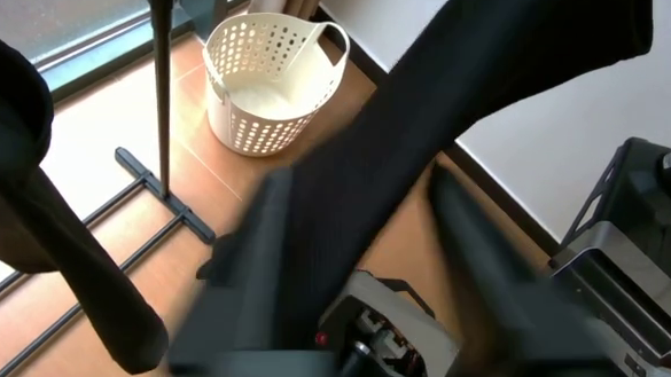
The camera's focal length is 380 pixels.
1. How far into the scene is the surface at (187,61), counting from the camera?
approximately 141.3 centimeters
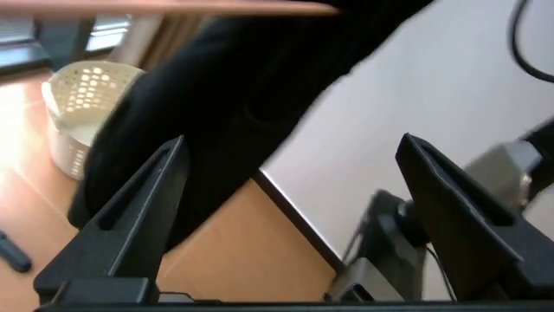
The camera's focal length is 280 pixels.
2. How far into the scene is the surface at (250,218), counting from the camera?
approximately 154.2 centimeters
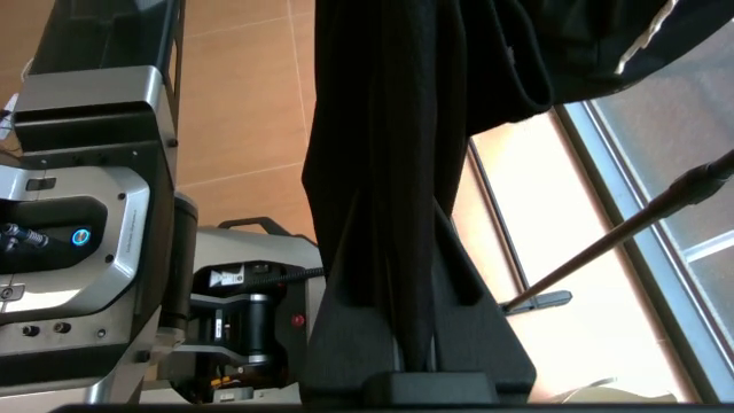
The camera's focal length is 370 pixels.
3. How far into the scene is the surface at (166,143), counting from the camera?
approximately 40.0 centimeters
